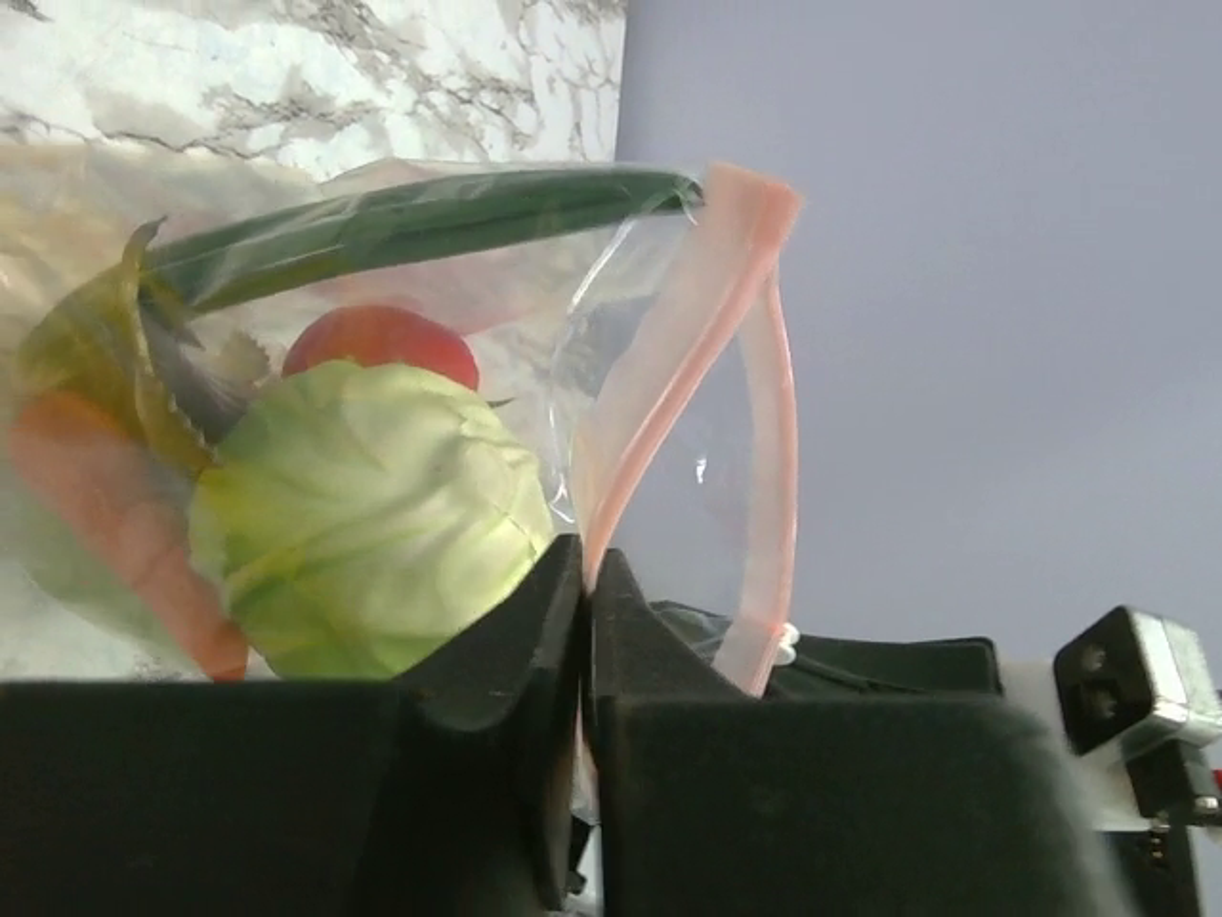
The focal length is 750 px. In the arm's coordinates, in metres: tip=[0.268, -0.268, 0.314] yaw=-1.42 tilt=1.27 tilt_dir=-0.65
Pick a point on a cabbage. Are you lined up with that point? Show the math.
Cabbage: pixel (371, 514)
Spot straight below the gripper: left of the image
Offset right in the image ~ 0.010 m
Offset up in the image ~ 0.001 m
Image right, in the arm's axes = (cos(yaw), sin(yaw)) = (cos(-1.42), sin(-1.42)) = (0.150, -0.989)
Image up, in the arm's axes = (-sin(yaw), cos(yaw)) = (0.989, 0.150)
Move = offset right * image right + offset up * image up = 0.010 * (0.150, -0.989) + 0.001 * (0.989, 0.150) = (0.002, -0.010) m
New position = tip + move = (0.268, -0.268) + (0.002, -0.010) = (0.270, -0.278) m
Distance to move = sqrt(0.002**2 + (-0.010)**2) = 0.010 m
Lined up (within 0.02 m)? 0.010 < 0.02, so yes
